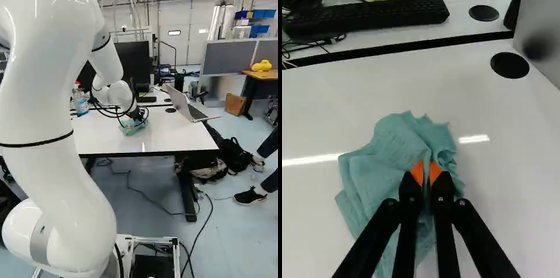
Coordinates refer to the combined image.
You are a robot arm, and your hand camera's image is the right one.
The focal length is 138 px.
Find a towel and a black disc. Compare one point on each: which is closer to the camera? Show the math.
Towel: pixel (387, 164), depth ~ 19.3 cm
Black disc: pixel (509, 65), depth ~ 32.5 cm
Comparison: 19.3 < 32.5
Closer: towel
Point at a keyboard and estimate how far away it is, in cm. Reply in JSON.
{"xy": [367, 15], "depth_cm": 36.2}
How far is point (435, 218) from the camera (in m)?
0.11
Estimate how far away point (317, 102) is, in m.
0.30
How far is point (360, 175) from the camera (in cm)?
19.3
